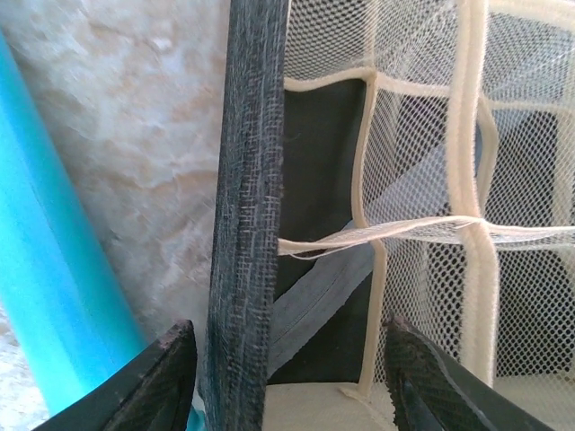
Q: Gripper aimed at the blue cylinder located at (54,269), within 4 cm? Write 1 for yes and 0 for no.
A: 0
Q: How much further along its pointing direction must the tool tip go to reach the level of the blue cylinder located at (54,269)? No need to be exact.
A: around 2 cm
